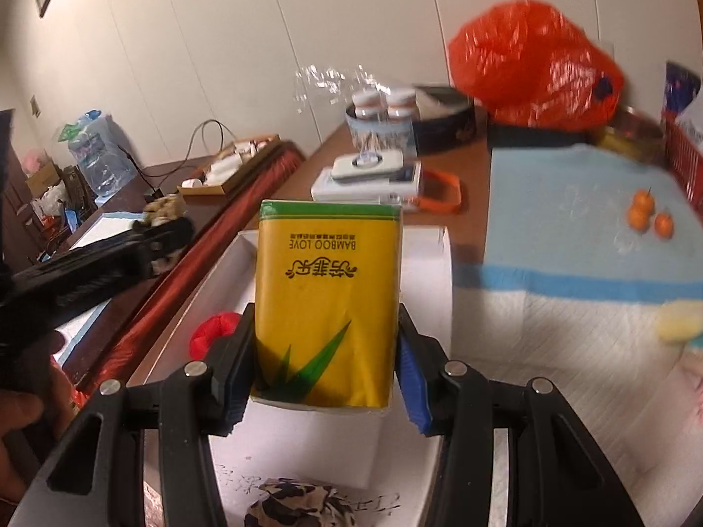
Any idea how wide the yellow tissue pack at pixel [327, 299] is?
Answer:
4.7 cm
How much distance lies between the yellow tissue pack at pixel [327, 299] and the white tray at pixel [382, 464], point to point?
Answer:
16.8 cm
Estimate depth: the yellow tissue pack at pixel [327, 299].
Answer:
9.7 cm
